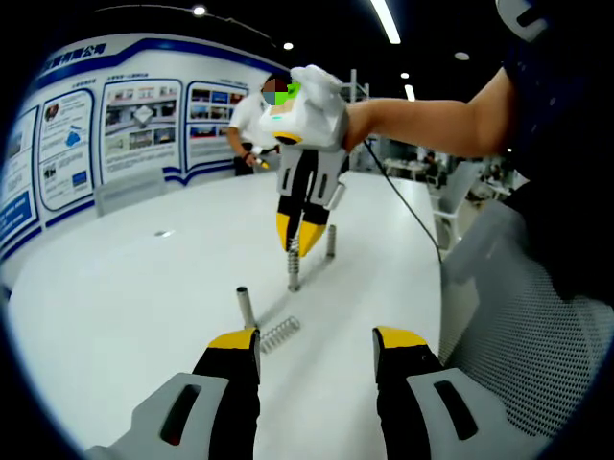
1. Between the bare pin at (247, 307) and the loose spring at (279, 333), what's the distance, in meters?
0.048 meters
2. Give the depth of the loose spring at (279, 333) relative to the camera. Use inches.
Estimated at 7.8 inches.
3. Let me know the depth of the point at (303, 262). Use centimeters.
The camera is 33.6 centimeters from the point at (303, 262).
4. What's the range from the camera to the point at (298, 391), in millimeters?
It's about 138 millimeters away.
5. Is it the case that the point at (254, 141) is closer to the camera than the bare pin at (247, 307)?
no
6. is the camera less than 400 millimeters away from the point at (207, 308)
yes
